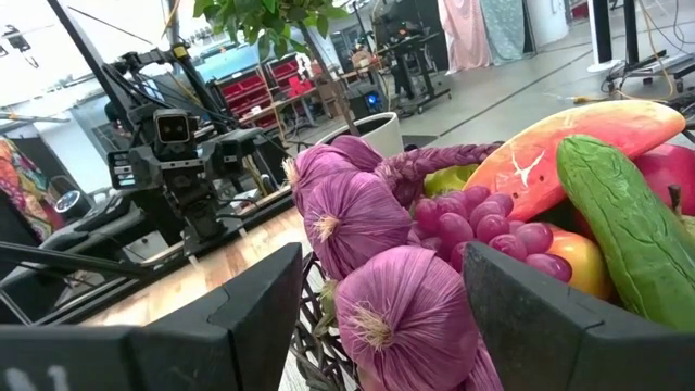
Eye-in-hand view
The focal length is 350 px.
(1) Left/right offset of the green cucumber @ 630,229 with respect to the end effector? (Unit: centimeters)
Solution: right: 12.2
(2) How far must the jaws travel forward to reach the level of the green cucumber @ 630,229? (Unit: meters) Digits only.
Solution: 0.053
